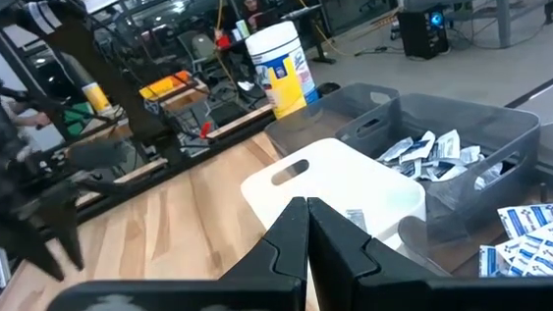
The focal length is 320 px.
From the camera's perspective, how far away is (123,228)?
0.617m

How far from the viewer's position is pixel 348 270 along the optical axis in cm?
6.3

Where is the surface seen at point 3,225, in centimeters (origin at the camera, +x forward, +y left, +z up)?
(28.0, 23.8, -6.1)

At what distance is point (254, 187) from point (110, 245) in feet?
1.110

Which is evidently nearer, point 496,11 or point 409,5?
point 496,11

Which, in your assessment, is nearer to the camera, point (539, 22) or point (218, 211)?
point (218, 211)

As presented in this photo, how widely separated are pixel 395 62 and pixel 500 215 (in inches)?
146.33

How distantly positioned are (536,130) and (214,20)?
167.07 inches

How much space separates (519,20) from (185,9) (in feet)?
12.118

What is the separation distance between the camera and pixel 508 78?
232.9 cm

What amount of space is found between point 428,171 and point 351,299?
342 mm

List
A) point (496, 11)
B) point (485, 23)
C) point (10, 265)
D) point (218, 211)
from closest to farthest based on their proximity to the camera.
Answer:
point (218, 211) → point (10, 265) → point (496, 11) → point (485, 23)

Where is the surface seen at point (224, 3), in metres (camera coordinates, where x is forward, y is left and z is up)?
(3.975, 0.640, 1.876)

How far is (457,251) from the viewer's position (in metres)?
0.293

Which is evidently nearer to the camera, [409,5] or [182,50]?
[409,5]

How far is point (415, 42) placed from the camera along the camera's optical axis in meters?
3.359

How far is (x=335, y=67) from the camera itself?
4.351 metres

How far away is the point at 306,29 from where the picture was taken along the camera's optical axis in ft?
14.898

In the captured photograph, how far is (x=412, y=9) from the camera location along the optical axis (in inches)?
127.65

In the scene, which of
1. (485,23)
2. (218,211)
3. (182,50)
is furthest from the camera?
(182,50)

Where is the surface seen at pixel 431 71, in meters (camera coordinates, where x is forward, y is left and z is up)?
(3.003, -1.471, 0.800)

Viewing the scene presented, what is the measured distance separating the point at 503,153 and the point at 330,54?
4596mm

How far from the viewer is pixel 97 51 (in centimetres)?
54.8
